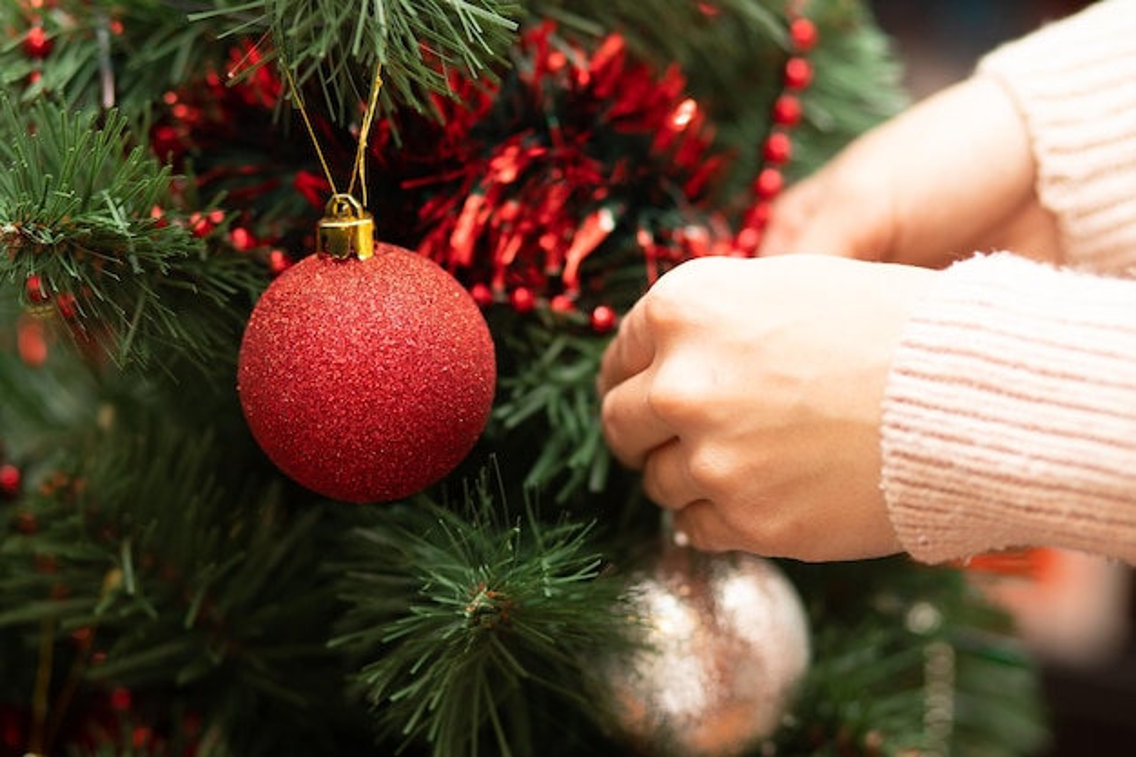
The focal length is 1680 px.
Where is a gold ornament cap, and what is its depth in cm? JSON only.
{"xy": [345, 229], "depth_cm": 44.8}
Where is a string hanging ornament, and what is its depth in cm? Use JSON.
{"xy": [365, 356], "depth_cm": 43.4}
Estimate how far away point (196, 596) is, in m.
0.507
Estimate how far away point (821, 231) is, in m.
0.569
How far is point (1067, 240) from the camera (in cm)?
54.8
